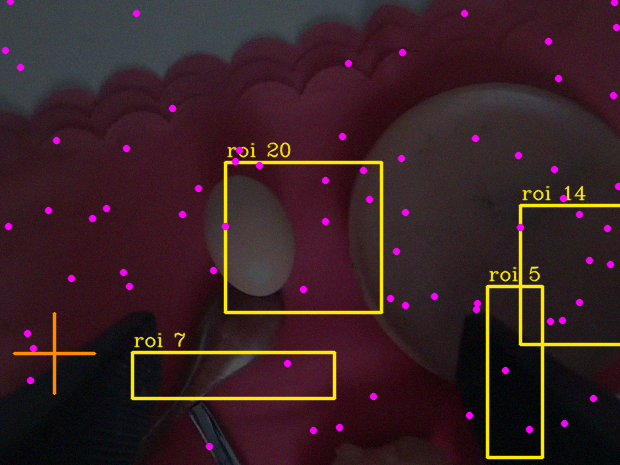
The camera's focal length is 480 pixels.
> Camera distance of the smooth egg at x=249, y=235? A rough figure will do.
213 millimeters
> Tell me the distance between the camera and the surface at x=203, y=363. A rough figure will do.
236 millimeters
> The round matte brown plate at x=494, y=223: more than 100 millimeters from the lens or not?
Yep
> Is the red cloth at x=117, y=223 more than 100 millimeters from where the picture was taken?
Yep
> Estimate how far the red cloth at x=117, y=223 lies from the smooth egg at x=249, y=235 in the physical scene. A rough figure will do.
85 millimeters
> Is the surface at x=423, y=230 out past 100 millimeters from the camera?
Yep
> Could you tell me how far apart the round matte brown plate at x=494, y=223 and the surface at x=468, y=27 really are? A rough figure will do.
107 millimeters
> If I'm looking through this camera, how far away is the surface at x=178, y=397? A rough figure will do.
238 millimeters
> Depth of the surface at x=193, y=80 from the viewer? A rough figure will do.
261 millimeters
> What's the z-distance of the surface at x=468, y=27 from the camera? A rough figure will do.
259 millimeters
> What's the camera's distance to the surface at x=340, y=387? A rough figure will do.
241 millimeters
